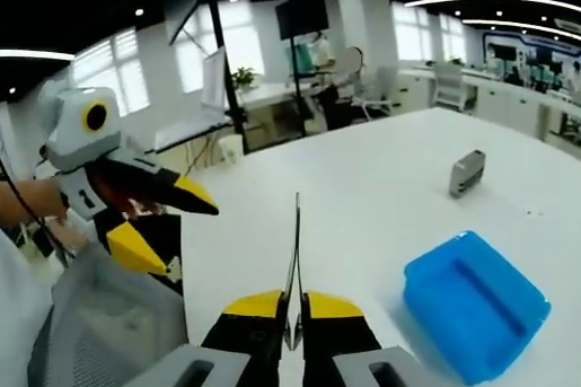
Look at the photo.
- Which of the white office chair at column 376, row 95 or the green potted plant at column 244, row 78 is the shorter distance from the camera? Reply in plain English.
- From the camera's viewpoint, the closer of the white office chair at column 376, row 95 and the green potted plant at column 244, row 78 is the white office chair.
